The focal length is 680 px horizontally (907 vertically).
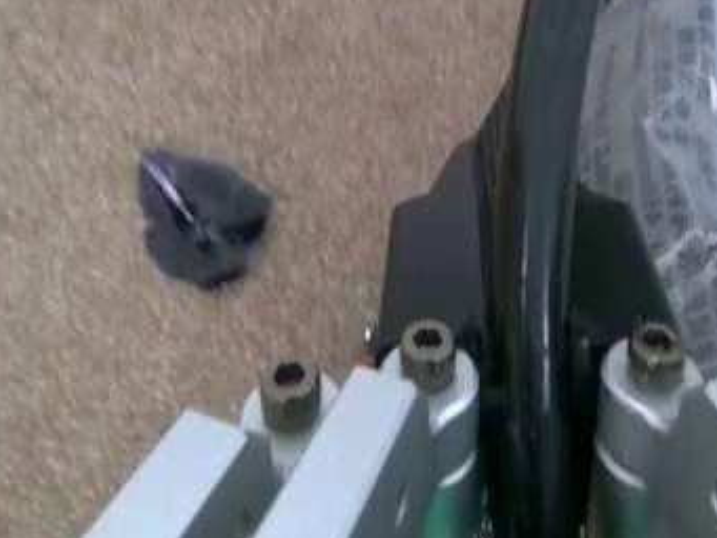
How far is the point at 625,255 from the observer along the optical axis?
0.105m

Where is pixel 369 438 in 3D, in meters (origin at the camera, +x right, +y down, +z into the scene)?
(0.001, 0.014, 0.078)

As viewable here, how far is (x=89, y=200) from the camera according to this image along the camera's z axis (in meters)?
0.332

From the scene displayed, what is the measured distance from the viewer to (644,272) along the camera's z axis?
102mm

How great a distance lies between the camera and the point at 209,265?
339 millimetres

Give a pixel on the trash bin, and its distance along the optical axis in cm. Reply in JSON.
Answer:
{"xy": [551, 97], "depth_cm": 9.8}

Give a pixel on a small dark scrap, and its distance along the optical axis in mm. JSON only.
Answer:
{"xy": [200, 219], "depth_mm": 341}

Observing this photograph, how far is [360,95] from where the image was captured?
0.369 metres

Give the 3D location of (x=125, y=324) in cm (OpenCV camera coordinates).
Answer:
(-10.4, 1.8, 32.7)

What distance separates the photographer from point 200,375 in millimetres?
331

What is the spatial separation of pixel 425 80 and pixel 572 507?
0.301 metres

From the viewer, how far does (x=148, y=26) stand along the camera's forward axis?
34.9cm

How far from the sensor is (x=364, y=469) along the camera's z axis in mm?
74

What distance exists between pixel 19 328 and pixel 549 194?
0.282 meters

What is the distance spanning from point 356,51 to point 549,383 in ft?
0.973

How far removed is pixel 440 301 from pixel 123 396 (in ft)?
0.829

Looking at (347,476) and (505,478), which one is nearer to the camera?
(347,476)

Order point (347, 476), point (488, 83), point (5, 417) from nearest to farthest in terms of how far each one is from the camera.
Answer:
1. point (347, 476)
2. point (5, 417)
3. point (488, 83)

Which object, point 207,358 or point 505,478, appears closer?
point 505,478
